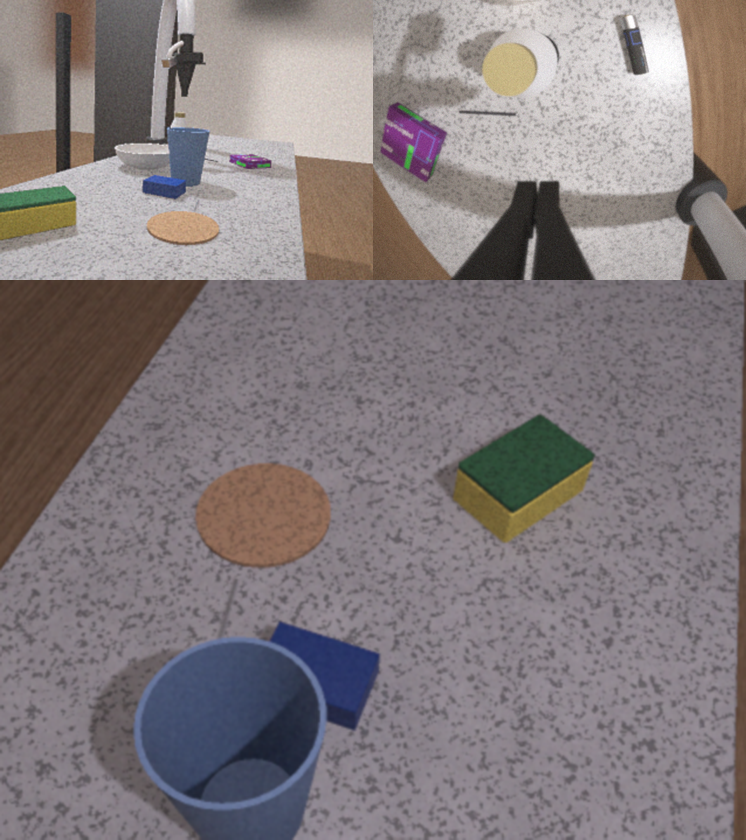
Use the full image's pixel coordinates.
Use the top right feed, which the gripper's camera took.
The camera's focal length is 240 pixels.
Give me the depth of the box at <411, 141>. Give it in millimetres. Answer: Close to 268 mm.
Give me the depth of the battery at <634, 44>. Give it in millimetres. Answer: About 224 mm.
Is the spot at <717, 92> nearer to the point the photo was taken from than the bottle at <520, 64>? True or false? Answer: false
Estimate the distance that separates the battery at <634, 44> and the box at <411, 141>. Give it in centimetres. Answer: Looks like 29.5 cm.
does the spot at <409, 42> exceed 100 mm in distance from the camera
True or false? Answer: true
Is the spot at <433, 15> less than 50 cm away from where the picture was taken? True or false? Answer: true
